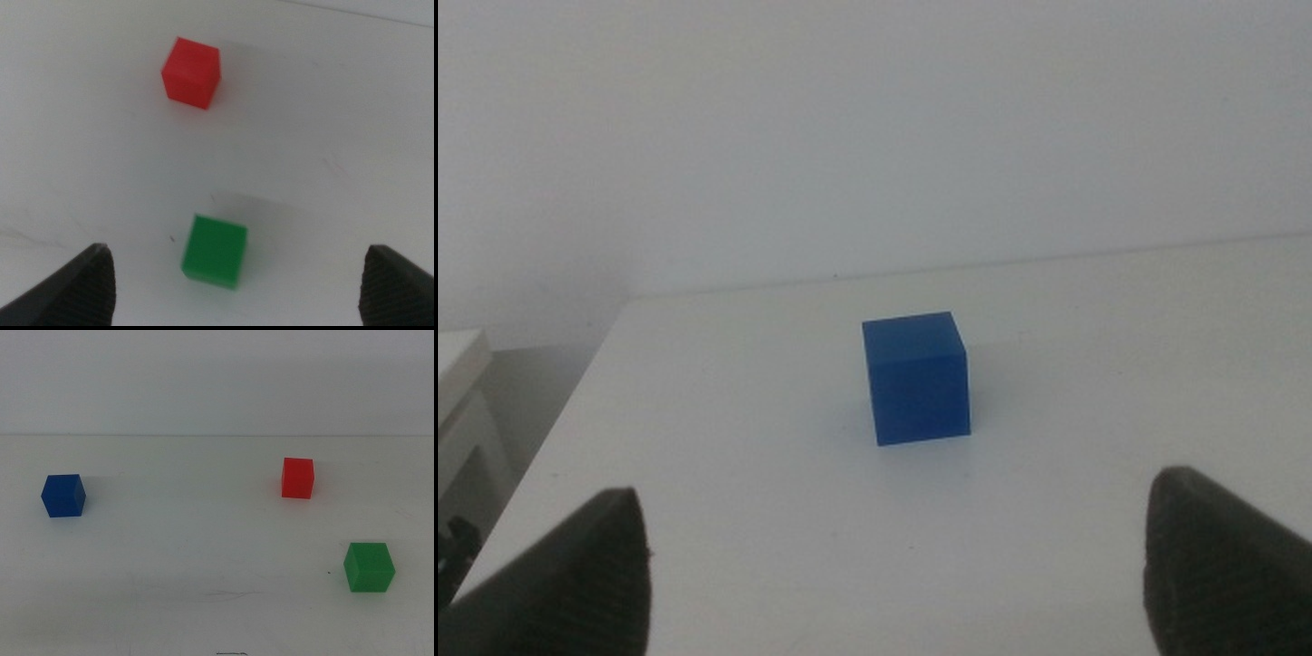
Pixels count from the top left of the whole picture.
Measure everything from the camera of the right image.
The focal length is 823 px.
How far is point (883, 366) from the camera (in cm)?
41.3
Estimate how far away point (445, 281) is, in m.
0.636
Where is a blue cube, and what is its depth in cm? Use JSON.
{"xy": [916, 377], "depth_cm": 41.8}
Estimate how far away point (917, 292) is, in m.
0.612
